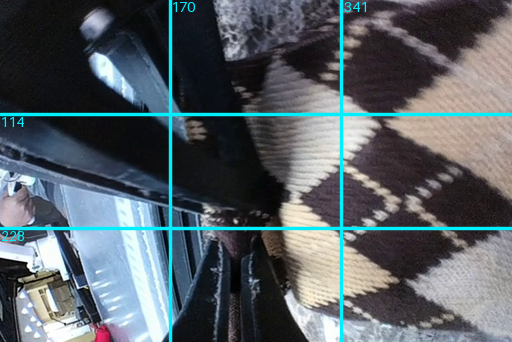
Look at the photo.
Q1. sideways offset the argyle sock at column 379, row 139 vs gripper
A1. Right by 3.0 cm

